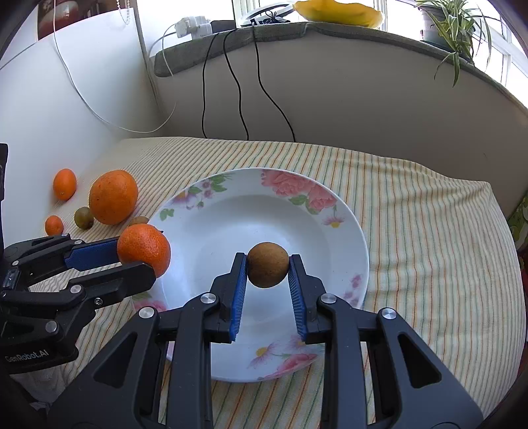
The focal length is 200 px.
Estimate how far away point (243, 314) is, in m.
0.127
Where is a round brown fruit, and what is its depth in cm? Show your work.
Pixel: (268, 269)
Edges: (247, 265), (289, 265)
Apparent span = 289 - 247 = 42 px
Physical span: about 2.3 cm
Distance from the camera = focal length * physical span / apparent span = 200 * 2.3 / 42 = 11.0 cm
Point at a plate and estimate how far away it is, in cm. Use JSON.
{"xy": [346, 217], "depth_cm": 14.3}
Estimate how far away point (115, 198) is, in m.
0.180
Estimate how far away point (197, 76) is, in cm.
38.4
